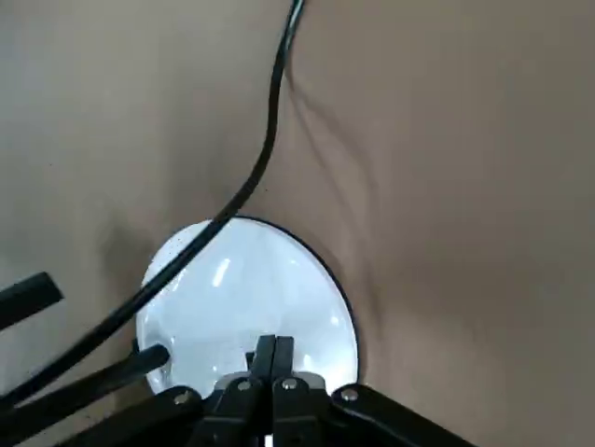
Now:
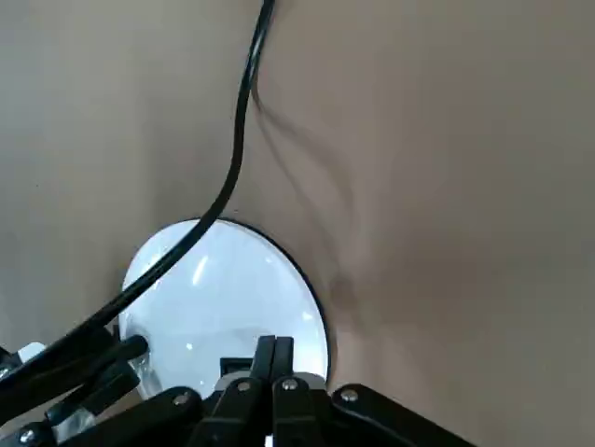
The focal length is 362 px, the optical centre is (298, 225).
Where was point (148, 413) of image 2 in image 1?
on the gripper
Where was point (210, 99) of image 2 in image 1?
[242, 72]
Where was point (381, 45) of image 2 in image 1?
[427, 13]
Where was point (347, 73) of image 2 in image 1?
[389, 43]
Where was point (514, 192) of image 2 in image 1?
[569, 164]
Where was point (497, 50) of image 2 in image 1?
[555, 14]
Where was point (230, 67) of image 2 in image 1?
[265, 39]
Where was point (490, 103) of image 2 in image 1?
[544, 70]
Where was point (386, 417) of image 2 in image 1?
on the gripper
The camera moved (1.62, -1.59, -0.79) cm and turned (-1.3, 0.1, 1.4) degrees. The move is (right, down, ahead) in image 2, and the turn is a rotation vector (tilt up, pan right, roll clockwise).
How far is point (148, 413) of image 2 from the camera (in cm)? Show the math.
Same point in image 1: it moves with the camera, so can't triangulate
Depth by eye ~ 9.6 cm
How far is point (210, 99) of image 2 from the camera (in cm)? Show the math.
Same point in image 1: (242, 72)
Lens distortion: small
Corrected for the turn = (242, 72) rotated by (1.3, -0.1, -1.4) degrees = (237, 64)
Disparity in y = 64 - 99 = -35 px
Pixels from centre = 64 - 225 = -161 px
Depth = (focal length * move down - pixels from centre * move ahead) / disparity = (362 * (-1.59) - (-161) * (-0.79)) / (-35) = (-575.58 - 127.19) / (-35) = -702.77 / (-35) = 20.1 cm
